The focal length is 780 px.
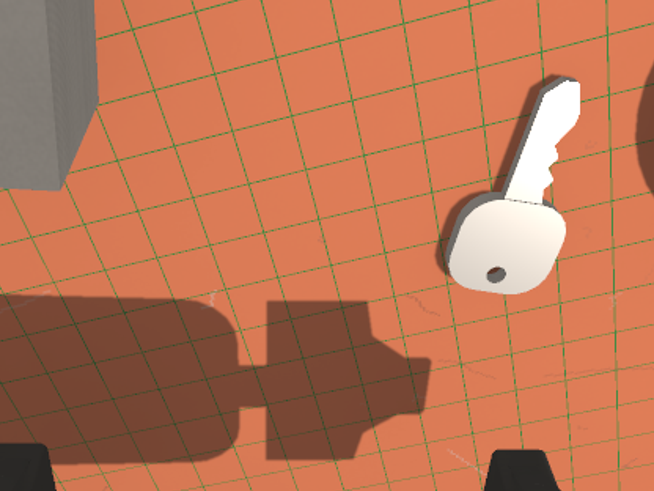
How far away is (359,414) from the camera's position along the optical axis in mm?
186

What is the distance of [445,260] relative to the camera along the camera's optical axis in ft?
0.540

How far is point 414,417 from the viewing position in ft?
0.616

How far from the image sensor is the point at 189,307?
0.165m

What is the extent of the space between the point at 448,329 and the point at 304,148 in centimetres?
5.5

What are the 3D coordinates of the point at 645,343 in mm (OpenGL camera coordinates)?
(71, -22, -181)

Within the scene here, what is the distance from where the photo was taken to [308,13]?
0.443 feet

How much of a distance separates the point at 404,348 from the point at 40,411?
0.282 feet

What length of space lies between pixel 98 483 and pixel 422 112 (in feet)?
0.399

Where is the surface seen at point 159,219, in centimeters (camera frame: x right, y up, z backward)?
(-3.3, 0.5, -15.4)

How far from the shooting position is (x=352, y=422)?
0.613ft

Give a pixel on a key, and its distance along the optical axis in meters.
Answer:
(519,210), 0.155 meters

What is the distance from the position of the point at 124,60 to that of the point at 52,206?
0.111 feet

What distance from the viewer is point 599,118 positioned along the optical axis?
151 millimetres

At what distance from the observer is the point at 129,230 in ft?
0.506
